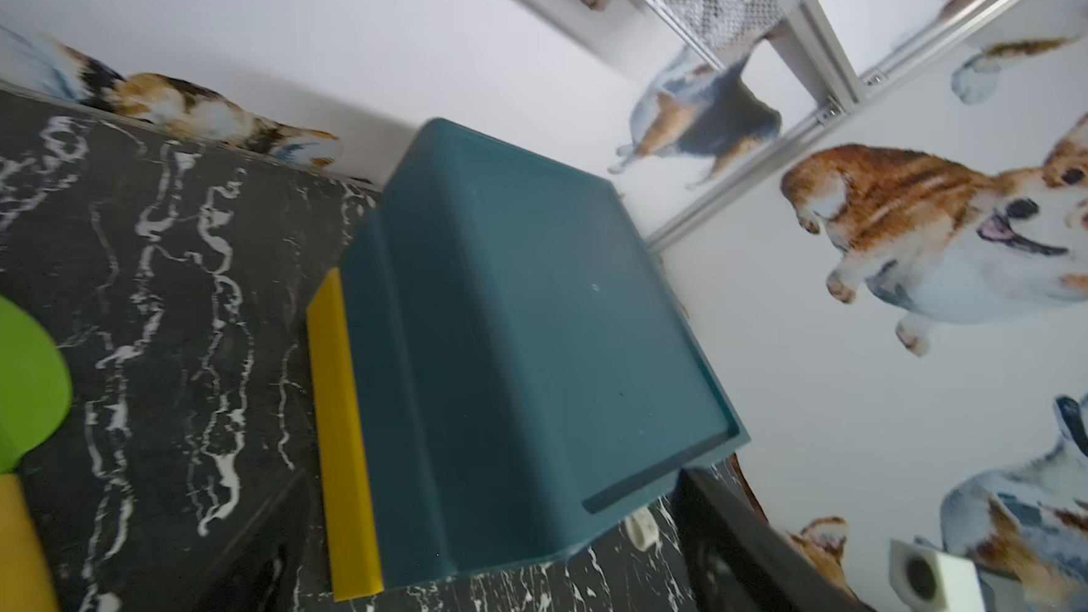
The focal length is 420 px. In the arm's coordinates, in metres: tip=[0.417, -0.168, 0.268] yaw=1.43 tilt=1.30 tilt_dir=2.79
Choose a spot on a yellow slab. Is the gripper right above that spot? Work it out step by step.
Yellow slab: at (357, 580)
Going straight down, the gripper lands at: (233, 608)
Error right in the picture ≈ 0.051 m
Error up in the picture ≈ 0.011 m
Picture right, in the arm's axes = (cos(yaw), sin(yaw)) = (cos(1.43), sin(1.43)) = (0.140, 0.990)
Picture up, in the arm's axes = (-sin(yaw), cos(yaw)) = (-0.990, 0.140)
Move = error right × picture right + error up × picture up = 0.051 × (0.140, 0.990) + 0.011 × (-0.990, 0.140) = (-0.004, 0.052) m
New position = tip + move = (0.417, -0.168) + (-0.004, 0.052) = (0.413, -0.116) m
Distance to move = √((-0.004)² + 0.052²) = 0.052 m
Lined up (within 0.02 m)? 0.052 ≥ 0.02, so no
